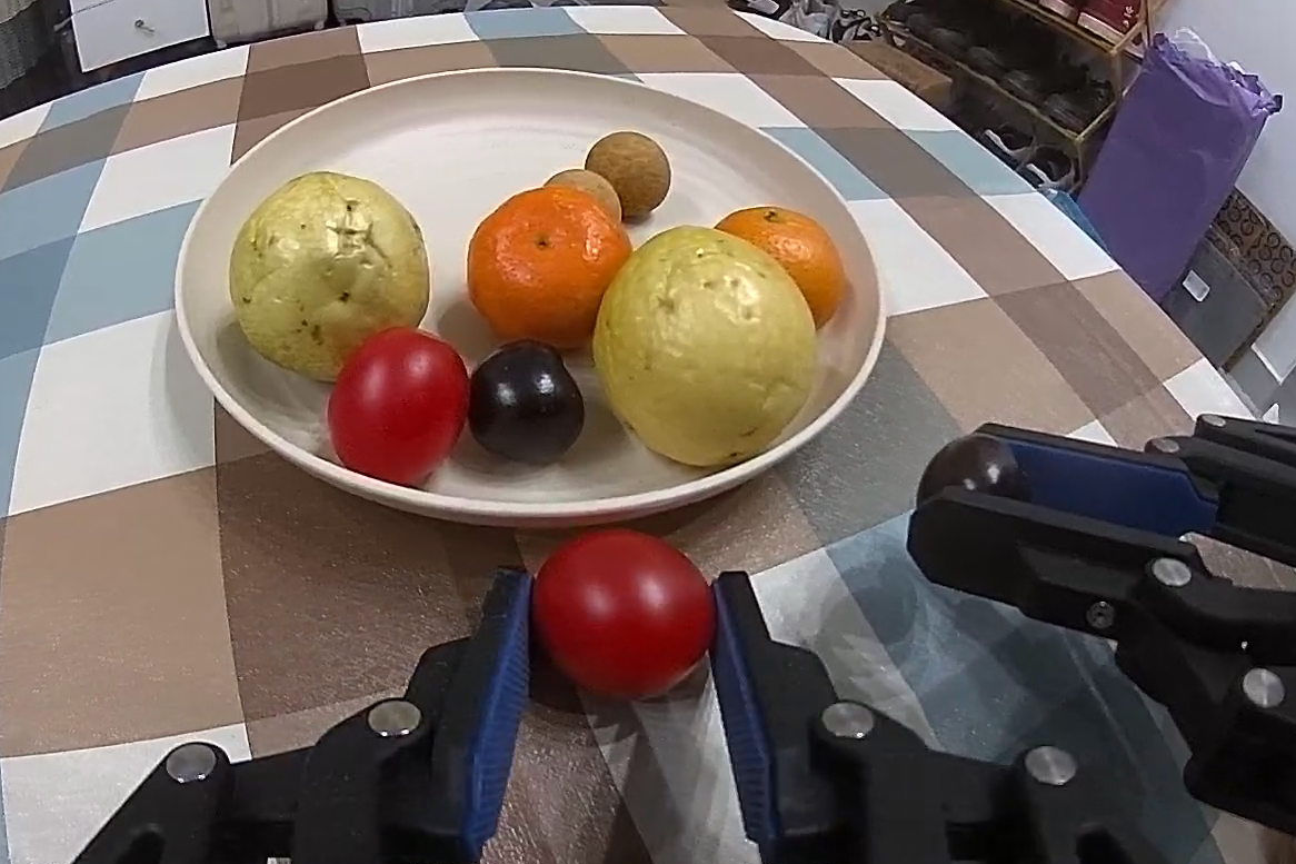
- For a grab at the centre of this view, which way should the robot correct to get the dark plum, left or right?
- right
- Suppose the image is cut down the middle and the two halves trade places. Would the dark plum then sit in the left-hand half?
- yes
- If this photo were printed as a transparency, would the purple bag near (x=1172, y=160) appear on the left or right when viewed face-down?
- left
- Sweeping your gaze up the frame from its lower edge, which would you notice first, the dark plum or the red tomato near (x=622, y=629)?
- the red tomato
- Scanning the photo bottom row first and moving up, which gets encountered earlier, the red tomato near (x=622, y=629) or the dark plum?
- the red tomato
